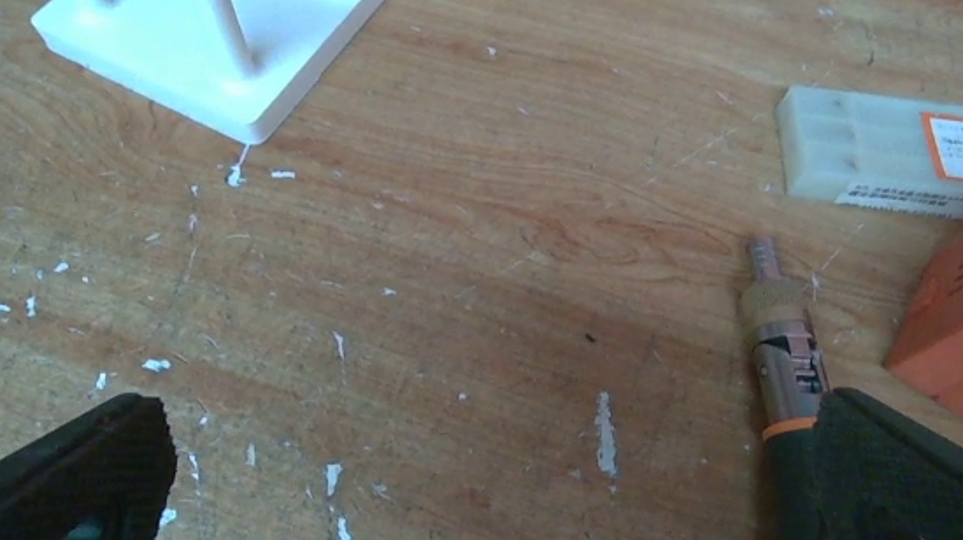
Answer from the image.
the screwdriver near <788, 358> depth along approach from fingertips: 10.7 centimetres
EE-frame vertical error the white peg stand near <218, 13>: 1.8 centimetres up
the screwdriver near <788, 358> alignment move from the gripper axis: 9.8 centimetres to the right / 7.9 centimetres down
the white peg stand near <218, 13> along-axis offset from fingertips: 17.7 centimetres
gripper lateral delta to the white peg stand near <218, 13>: 10.1 centimetres to the left
